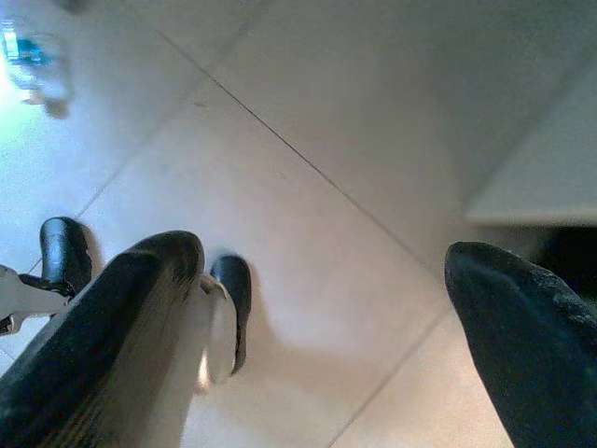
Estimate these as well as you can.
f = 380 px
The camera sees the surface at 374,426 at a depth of 63.6 centimeters.
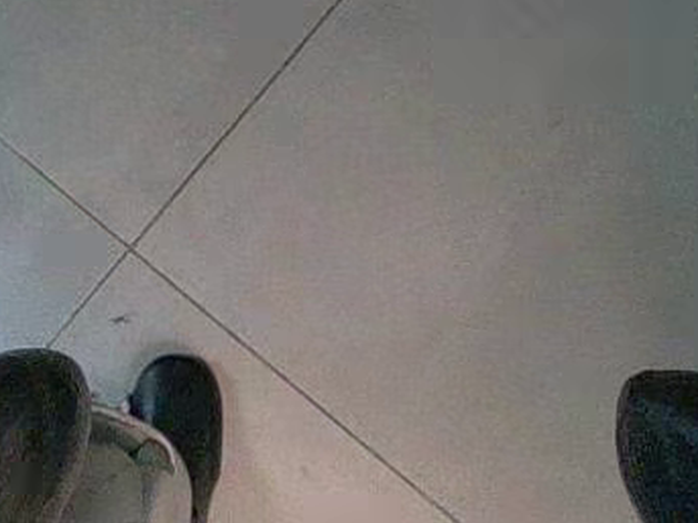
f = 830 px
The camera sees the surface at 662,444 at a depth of 8.7 centimeters.
